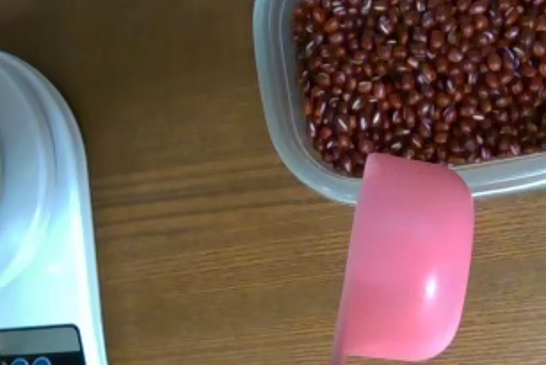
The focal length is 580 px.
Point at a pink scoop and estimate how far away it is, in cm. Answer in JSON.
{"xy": [413, 219], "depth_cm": 10.9}
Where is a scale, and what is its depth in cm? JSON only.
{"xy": [6, 305], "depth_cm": 32.0}
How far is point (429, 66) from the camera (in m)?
0.247
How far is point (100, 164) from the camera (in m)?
0.335
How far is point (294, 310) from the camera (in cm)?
31.2
